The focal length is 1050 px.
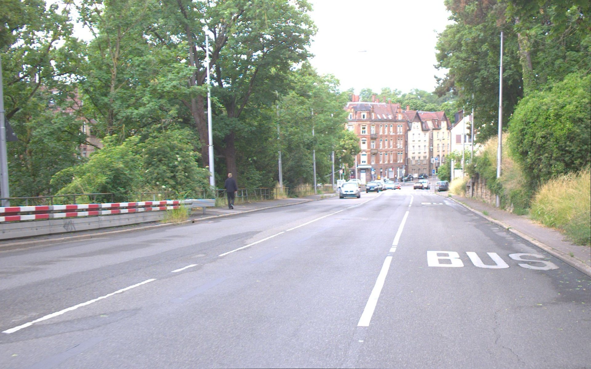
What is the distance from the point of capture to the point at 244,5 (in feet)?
180

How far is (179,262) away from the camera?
60.9 feet

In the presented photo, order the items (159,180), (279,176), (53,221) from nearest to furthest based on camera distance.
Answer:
(53,221) < (159,180) < (279,176)

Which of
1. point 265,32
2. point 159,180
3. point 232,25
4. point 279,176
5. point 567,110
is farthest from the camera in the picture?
point 279,176

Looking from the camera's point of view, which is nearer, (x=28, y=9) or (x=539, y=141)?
(x=28, y=9)

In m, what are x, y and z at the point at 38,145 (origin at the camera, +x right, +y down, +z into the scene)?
(-12.76, -1.74, 52.76)

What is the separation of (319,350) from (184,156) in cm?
3856

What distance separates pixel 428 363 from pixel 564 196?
2416cm

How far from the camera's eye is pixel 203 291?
45.7 ft

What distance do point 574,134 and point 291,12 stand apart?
26.8 m

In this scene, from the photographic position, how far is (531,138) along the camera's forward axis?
1620 inches

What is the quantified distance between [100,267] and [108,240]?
27.6 ft

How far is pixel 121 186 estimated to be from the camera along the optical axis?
124 ft

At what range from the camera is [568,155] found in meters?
39.8

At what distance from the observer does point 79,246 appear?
22.7m

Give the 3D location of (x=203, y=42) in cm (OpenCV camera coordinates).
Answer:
(-493, -747, 5740)

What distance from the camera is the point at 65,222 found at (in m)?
26.2

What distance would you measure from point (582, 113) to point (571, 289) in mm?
25864

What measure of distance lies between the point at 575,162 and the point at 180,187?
57.3 feet

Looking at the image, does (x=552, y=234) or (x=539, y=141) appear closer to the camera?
(x=552, y=234)

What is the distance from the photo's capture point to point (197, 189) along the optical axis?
4728cm

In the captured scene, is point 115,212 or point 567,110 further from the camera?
point 567,110

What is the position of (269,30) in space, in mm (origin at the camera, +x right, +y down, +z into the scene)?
(-1367, -8612, 60656)
